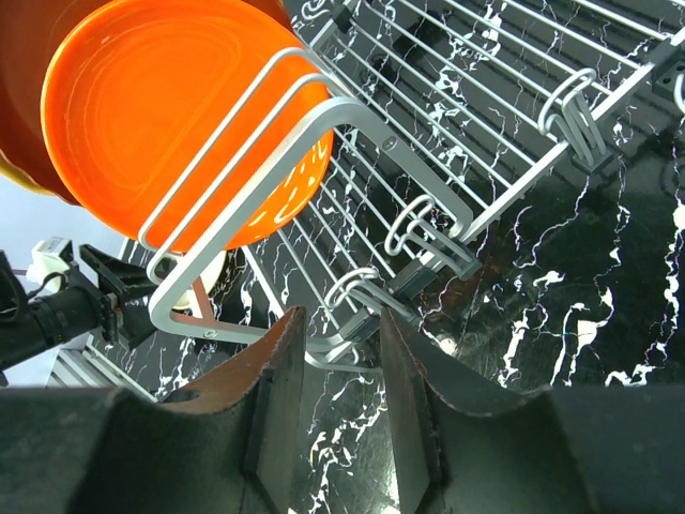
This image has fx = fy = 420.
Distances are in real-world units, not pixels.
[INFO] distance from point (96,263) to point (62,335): 8.8 cm
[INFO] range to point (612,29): 35.3 cm
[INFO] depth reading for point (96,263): 49.2 cm
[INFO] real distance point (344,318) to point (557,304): 20.0 cm
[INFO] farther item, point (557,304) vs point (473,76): point (473,76)
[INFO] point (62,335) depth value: 45.9 cm
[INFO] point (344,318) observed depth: 43.3 cm
